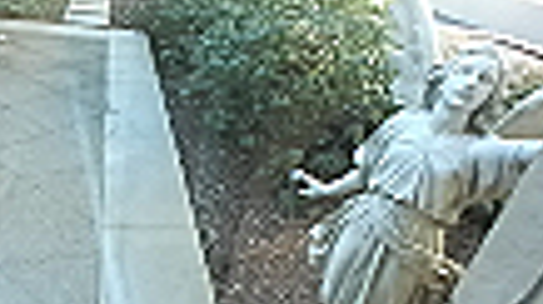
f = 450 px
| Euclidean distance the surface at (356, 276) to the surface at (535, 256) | 0.661 m. |
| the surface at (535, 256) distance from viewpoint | 0.612 m. |
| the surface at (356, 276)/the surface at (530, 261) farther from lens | The surface at (356, 276). |
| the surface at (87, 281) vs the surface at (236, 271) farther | The surface at (236, 271). |
